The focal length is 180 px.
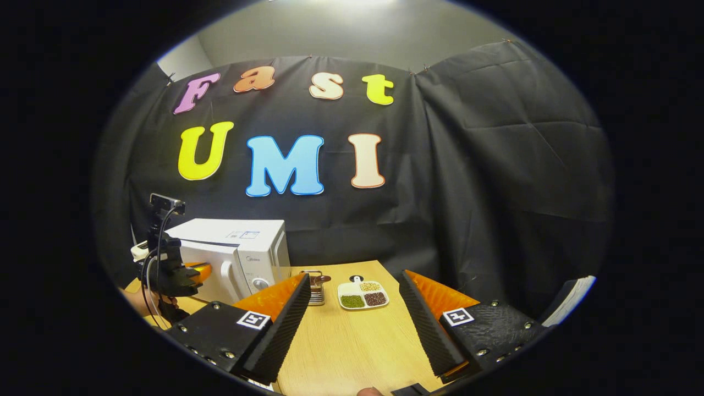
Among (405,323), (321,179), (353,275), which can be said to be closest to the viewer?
(405,323)

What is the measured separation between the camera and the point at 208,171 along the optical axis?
597mm

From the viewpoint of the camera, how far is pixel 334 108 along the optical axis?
784mm

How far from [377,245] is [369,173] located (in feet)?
1.30

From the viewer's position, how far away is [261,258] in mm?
347

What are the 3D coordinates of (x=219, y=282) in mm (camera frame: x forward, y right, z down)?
(305, -342, 236)

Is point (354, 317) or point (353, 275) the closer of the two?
point (354, 317)

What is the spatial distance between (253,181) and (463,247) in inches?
39.50

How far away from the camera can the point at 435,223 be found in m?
0.83

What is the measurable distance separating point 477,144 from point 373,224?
25.67 inches

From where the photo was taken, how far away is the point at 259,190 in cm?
69.1

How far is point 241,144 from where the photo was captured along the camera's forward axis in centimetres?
65.2

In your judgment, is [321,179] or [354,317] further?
[321,179]

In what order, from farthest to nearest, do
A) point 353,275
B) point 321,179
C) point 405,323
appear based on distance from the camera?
point 321,179 > point 353,275 > point 405,323

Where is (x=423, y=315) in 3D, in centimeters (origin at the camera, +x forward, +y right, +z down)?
(7.9, 4.2, 7.8)

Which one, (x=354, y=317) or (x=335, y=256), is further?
(x=335, y=256)

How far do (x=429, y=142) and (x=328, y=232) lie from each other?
0.75 meters

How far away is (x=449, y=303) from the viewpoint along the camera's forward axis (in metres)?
0.08

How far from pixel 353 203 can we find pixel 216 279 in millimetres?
653

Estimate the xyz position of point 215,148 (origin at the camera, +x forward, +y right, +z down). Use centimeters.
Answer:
(60.3, -65.3, -28.2)

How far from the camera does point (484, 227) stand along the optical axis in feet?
1.94

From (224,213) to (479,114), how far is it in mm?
1258

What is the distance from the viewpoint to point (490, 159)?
0.55m
